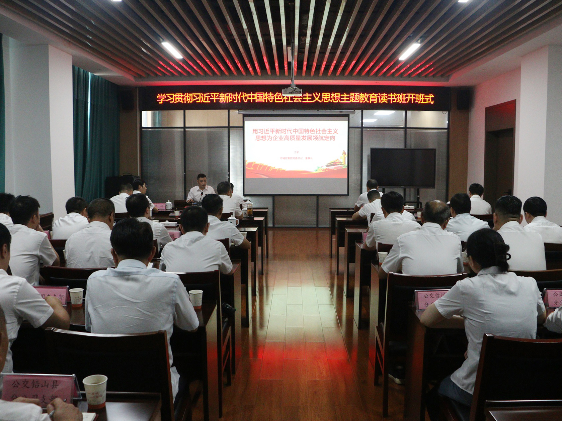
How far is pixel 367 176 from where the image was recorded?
895 cm

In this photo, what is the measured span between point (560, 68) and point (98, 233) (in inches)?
228

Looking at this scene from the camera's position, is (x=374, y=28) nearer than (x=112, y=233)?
No

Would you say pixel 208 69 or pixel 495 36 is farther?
pixel 208 69

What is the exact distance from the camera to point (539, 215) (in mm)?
3470

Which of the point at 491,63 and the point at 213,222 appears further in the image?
the point at 491,63

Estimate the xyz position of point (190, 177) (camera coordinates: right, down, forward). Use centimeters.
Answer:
(-183, -68, 910)

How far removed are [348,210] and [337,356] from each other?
13.0 feet

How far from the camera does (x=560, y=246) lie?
3.10 meters

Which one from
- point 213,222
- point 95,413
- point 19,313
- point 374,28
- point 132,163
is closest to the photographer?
point 95,413

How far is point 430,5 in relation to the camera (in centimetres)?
449

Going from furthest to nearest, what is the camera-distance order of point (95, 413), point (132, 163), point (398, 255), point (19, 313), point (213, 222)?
point (132, 163)
point (213, 222)
point (398, 255)
point (19, 313)
point (95, 413)

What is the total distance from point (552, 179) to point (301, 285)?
11.7 ft

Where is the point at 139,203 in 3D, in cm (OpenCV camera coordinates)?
(-109, -5, 346)

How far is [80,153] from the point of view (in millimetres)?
7202

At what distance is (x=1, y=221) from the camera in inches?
135

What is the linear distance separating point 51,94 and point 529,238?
224 inches

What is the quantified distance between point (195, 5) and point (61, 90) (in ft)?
8.51

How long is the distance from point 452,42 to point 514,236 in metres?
3.95

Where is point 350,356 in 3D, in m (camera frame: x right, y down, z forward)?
(0.51, 1.07, 3.22)

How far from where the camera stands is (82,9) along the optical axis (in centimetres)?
464

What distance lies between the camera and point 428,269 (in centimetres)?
259

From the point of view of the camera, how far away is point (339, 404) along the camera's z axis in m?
2.58
